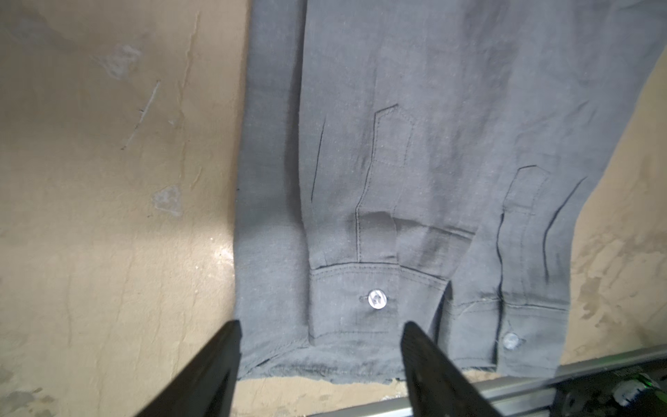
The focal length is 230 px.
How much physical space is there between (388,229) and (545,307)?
17.5 centimetres

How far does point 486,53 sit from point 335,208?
0.127 metres

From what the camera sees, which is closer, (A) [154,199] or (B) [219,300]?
(A) [154,199]

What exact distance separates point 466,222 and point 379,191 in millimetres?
67

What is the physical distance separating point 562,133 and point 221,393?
0.250m

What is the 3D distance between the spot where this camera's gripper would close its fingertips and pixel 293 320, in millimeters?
75

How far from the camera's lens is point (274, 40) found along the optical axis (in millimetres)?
127

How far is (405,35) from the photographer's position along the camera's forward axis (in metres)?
0.133

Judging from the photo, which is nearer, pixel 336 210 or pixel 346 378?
pixel 336 210

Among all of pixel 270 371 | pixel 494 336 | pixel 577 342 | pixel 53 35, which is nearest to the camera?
pixel 53 35

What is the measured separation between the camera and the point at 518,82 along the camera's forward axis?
14.7cm

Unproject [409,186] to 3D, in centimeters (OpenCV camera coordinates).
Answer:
(5.9, -0.9, 15.2)

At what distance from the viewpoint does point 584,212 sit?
0.196m

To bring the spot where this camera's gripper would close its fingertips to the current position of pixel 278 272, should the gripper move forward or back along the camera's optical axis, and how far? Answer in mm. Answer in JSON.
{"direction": "forward", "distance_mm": 61}

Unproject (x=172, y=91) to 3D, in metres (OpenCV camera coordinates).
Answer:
(-0.080, -0.056, 0.126)

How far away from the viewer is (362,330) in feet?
0.512

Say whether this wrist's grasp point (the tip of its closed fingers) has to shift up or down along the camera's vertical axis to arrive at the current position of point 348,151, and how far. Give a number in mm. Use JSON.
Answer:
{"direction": "up", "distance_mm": 79}

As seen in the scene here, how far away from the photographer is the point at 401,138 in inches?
5.68

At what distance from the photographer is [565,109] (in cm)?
16.2

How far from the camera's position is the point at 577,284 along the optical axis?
218 mm

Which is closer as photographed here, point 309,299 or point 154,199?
point 154,199

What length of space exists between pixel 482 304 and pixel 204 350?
208 millimetres

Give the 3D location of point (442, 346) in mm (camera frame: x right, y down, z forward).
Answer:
(101, 113, 193)

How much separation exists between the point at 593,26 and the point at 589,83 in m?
0.033

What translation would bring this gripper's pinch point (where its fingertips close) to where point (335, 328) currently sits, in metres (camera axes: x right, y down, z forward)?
(0.011, 0.028, 0.060)

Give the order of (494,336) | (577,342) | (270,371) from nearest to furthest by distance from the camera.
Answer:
(270,371), (494,336), (577,342)

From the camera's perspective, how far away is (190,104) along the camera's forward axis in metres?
0.129
